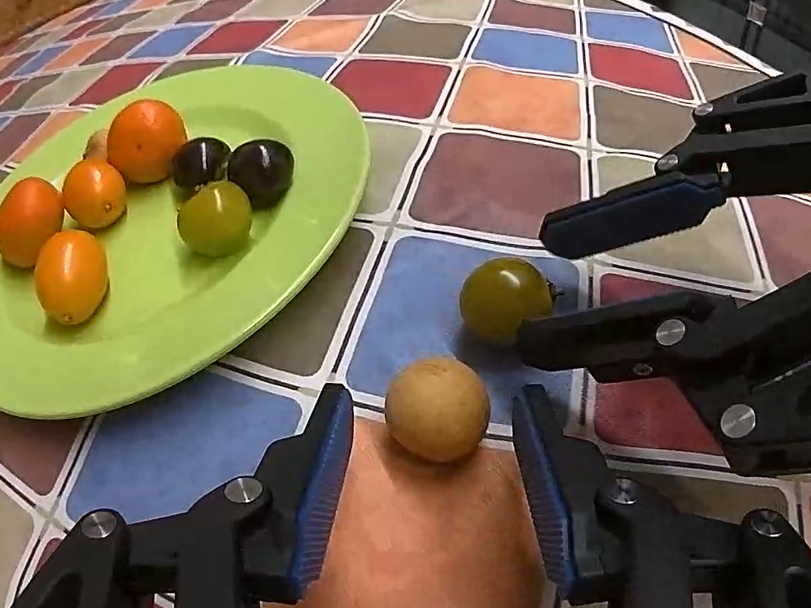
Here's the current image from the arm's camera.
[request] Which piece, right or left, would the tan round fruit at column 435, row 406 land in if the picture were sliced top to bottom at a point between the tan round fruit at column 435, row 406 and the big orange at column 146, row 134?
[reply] Right.
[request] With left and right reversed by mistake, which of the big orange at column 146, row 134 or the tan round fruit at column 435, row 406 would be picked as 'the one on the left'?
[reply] The tan round fruit.
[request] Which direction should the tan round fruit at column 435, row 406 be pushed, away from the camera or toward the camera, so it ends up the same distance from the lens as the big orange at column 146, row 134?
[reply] Away from the camera.
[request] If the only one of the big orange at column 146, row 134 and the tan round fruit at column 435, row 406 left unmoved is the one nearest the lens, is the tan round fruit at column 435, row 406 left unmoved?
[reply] Yes.
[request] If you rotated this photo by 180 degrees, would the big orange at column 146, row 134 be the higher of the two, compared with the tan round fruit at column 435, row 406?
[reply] No.
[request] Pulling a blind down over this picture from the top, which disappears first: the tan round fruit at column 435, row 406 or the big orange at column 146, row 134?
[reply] The big orange.
